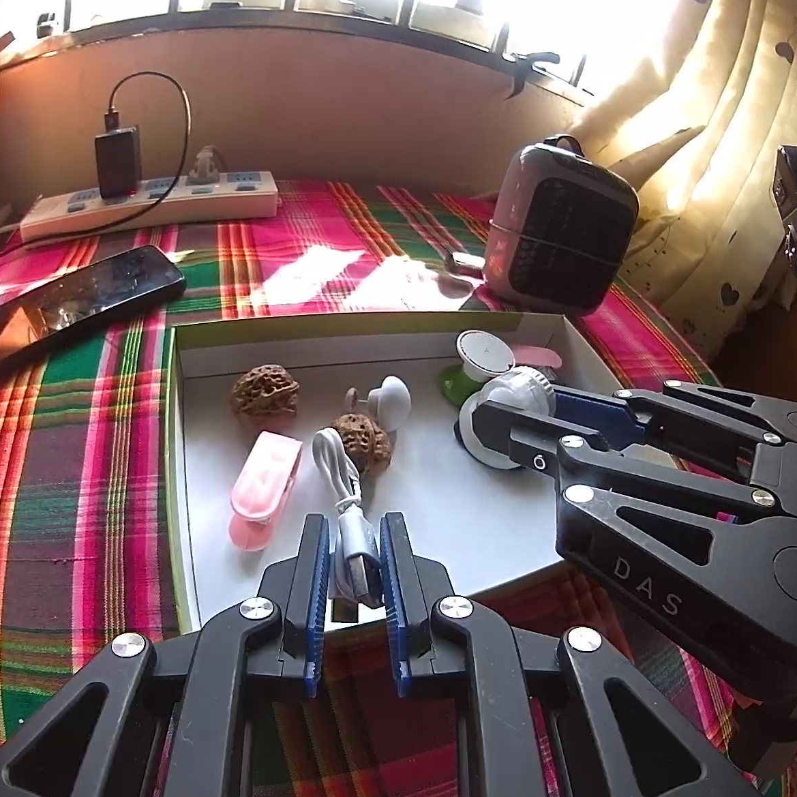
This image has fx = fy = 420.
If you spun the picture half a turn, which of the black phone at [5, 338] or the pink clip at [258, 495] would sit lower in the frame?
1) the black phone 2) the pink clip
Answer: 1) the black phone
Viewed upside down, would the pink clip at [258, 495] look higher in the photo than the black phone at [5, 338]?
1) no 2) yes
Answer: 2) yes
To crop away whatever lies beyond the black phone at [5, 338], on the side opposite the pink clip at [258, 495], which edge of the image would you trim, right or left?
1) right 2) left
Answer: 2) left
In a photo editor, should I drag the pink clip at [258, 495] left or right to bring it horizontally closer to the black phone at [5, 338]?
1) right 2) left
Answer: 2) left
